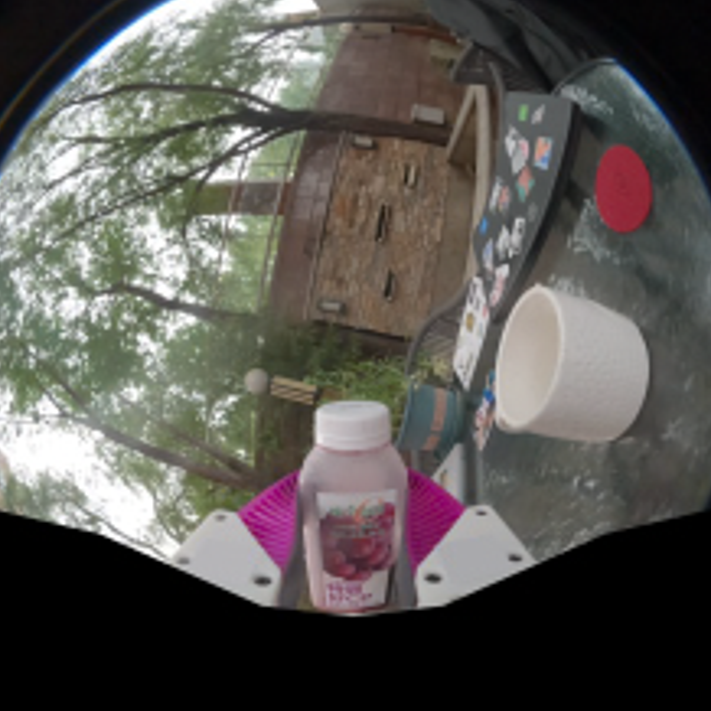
With the white cup near column 575, row 363 as zero, what's the depth of the brick wall near column 379, row 229? Round it.
Answer: 10 feet
Need to know if the spot at pixel column 562, row 353 is further from the camera than the spot at pixel column 259, row 428. Yes or no?
Answer: No
What's the z-distance of the spot at pixel column 184, row 383 from the camera? Round it.
Answer: 10 feet
In this picture, how far from the camera is the spot at pixel column 174, row 373? Round it.
Answer: 10 feet
What distance is the spot at pixel column 308, row 360 from the camera at? Round it.
Answer: 10 feet
